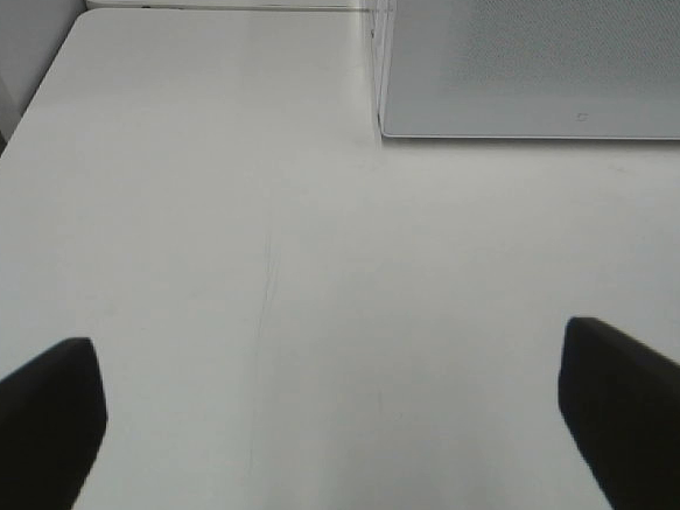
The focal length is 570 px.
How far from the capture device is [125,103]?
579 millimetres

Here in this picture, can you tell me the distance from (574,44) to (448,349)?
0.264m

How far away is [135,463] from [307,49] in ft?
1.563

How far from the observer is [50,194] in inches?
19.40

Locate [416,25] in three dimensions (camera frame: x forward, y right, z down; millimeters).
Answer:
(437, 59, -177)

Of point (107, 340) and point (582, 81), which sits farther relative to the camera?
point (582, 81)

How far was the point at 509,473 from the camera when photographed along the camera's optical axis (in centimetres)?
35.0

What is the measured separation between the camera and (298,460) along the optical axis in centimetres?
35.1

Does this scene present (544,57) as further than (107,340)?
Yes

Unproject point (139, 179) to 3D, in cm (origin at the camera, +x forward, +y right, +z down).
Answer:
(50.7, -17.7, -6.7)

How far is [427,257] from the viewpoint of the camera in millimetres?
456

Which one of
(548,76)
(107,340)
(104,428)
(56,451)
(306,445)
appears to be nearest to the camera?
(56,451)

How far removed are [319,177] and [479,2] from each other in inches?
7.58

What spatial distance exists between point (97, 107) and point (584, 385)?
22.42 inches

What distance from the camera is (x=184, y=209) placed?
1.586ft

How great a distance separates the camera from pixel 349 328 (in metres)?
0.412

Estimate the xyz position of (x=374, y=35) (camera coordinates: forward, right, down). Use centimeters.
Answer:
(60.0, 3.7, -23.2)

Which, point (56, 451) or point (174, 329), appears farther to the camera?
point (174, 329)

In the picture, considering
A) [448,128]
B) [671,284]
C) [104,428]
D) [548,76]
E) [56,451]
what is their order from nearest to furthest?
[56,451] → [104,428] → [671,284] → [548,76] → [448,128]

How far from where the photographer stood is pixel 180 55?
638 millimetres

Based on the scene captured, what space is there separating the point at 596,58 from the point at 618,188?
0.113 m

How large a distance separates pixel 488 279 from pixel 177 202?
264mm

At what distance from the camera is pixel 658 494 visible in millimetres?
94
